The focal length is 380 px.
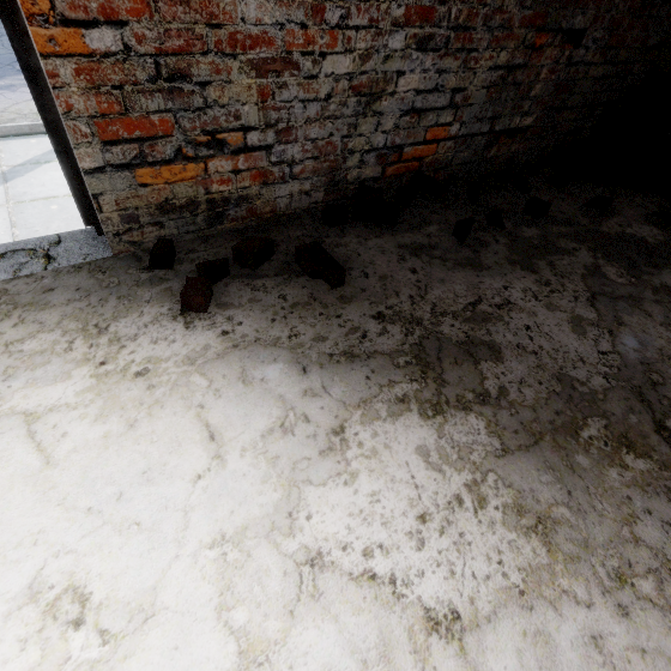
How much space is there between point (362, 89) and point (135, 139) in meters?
1.15

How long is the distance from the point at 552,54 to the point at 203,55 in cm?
238

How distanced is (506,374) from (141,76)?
1.85 m

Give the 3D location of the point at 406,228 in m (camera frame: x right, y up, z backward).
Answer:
(0.43, 0.64, -2.32)

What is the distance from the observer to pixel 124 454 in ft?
3.86

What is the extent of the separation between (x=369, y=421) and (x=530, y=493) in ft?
1.83

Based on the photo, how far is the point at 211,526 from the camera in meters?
1.06

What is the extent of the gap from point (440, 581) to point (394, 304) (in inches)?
44.3

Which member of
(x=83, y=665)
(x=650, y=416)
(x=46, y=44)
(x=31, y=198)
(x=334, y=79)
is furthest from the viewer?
(x=31, y=198)

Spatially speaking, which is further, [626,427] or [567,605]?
[626,427]

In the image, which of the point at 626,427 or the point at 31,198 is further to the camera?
the point at 31,198

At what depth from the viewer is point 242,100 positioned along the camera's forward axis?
172 cm

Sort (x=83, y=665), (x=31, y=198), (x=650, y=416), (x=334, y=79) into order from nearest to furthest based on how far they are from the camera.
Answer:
(x=83, y=665), (x=650, y=416), (x=334, y=79), (x=31, y=198)

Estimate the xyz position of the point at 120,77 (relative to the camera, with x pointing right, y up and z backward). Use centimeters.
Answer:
(-80, 96, -144)

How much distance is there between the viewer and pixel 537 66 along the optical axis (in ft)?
8.51

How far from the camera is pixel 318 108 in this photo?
6.37ft

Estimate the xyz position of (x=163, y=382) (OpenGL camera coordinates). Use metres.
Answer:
(-0.62, -0.17, -1.37)

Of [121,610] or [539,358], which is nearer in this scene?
[121,610]

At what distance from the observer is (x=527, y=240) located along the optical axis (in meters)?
2.37

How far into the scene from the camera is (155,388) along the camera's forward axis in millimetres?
1353

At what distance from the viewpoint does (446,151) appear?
2.64 meters

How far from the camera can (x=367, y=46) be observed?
6.16 feet

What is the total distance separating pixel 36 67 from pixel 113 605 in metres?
1.84
